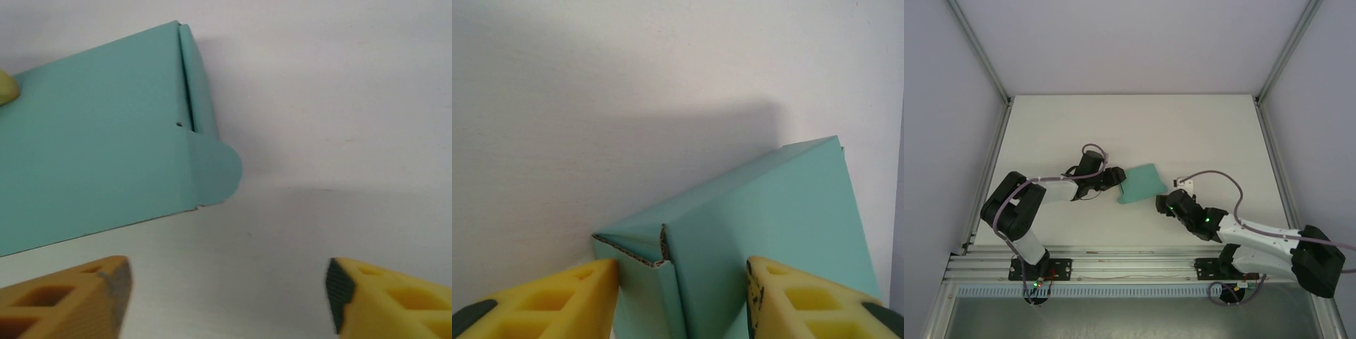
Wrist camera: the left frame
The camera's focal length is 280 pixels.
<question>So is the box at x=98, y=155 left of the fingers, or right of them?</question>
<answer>left</answer>
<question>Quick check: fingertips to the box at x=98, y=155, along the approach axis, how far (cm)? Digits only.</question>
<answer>7</answer>
